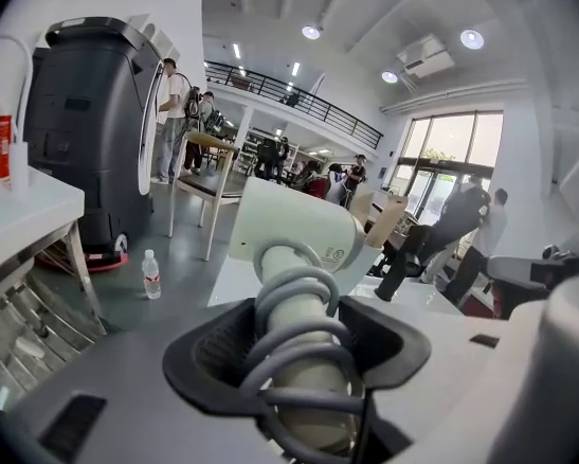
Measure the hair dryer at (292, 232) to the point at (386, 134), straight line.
Approx. 7.57 meters.
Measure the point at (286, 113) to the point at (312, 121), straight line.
Approx. 0.95 meters.
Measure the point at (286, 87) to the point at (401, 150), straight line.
Approx. 4.96 meters.
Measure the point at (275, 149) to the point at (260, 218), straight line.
Approx. 3.17 meters.
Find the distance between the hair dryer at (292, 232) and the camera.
Approx. 0.11 meters.
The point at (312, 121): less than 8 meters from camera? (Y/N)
Y.
